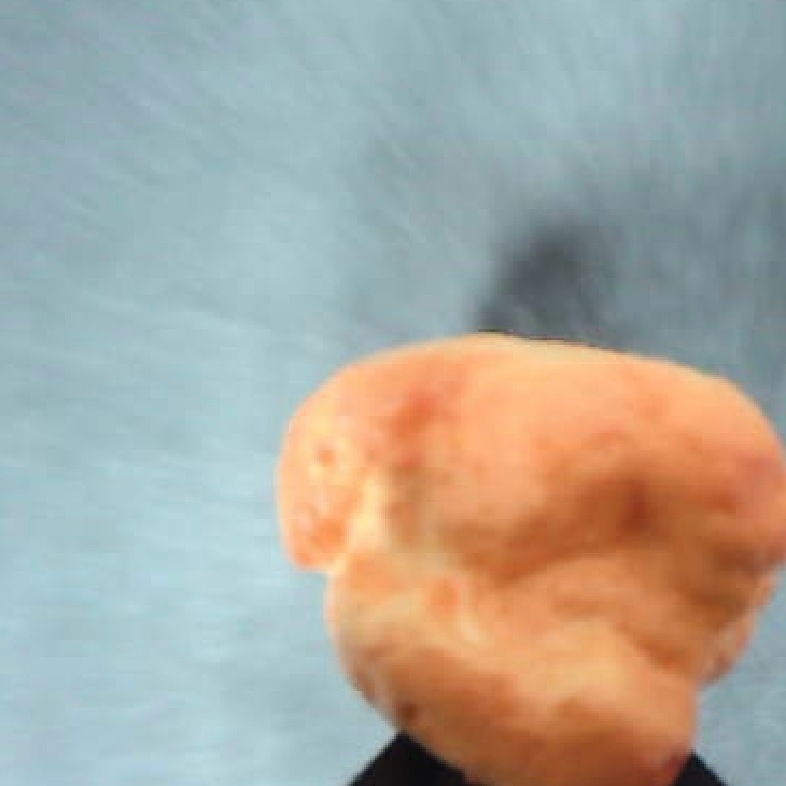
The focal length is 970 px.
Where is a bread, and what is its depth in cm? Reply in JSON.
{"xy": [545, 565], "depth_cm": 8.8}
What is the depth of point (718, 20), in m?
0.129
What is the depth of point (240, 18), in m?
0.137
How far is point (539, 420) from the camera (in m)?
0.089
